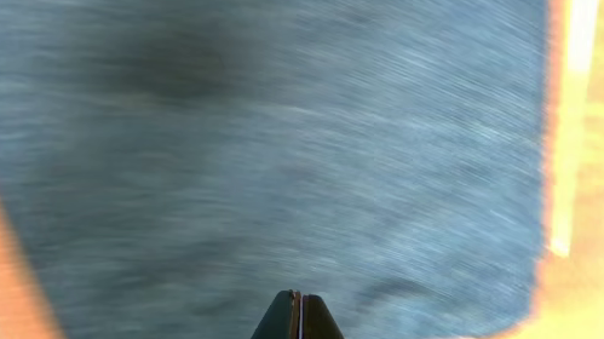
[request] Could you estimate how far the blurred blue cloth located at (272, 134) is from the camera?
[reply] From the viewpoint of this photo, the blurred blue cloth located at (272, 134) is 14.5 cm away.
[request] Okay, pixel (23, 87) versus pixel (415, 55): which one's closer to the camera?
[reply] Comparing how far pixel (23, 87) and pixel (415, 55) are from the camera, the nearer is pixel (23, 87).
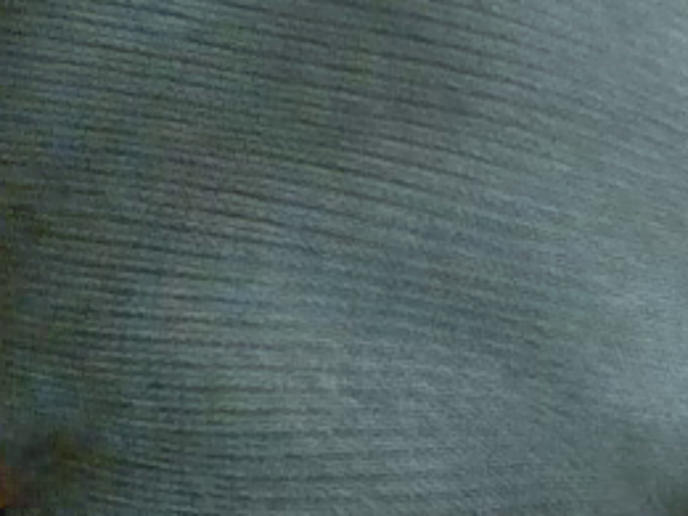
[request] Could you estimate how far pixel (199, 337) is from the camera?
[reply] From the viewpoint of this photo, pixel (199, 337) is 7.9 cm away.
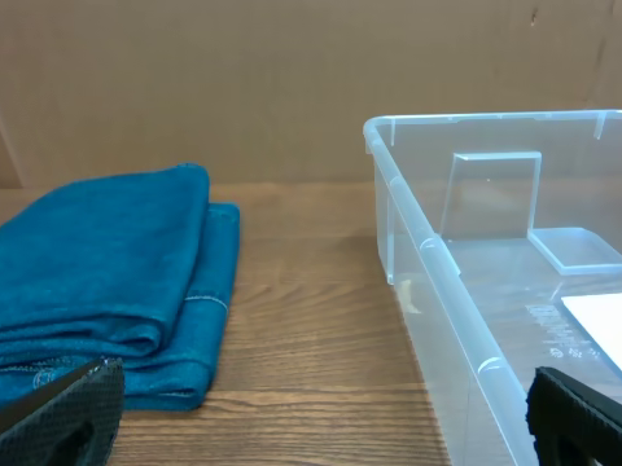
[request] Could you estimate how far pixel (316, 121) is from the camera?
[reply] From the viewpoint of this photo, pixel (316, 121) is 57.4 cm away.
